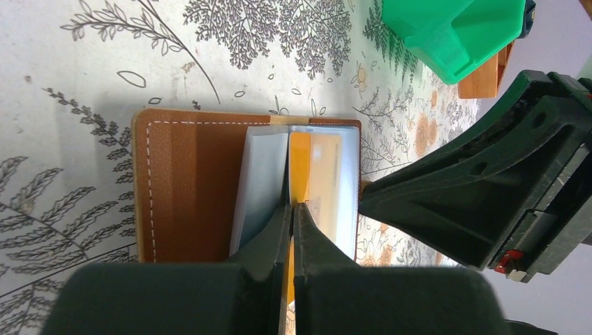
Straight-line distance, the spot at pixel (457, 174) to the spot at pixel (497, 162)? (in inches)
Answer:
0.8 inches
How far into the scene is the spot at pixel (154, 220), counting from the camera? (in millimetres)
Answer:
96 millimetres
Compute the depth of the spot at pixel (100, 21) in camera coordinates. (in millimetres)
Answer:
86 millimetres
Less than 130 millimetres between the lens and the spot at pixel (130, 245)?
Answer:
Yes
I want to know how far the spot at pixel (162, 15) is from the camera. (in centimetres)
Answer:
9.9 centimetres
